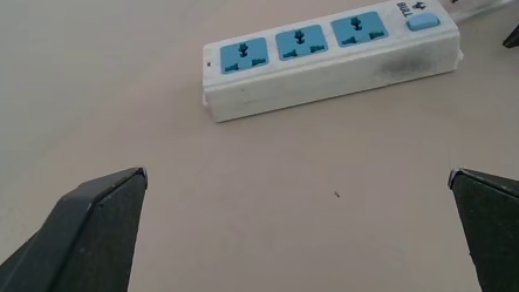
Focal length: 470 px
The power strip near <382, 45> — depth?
30.2 centimetres

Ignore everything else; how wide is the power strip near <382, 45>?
5.9 centimetres

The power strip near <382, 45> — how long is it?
16.8 centimetres

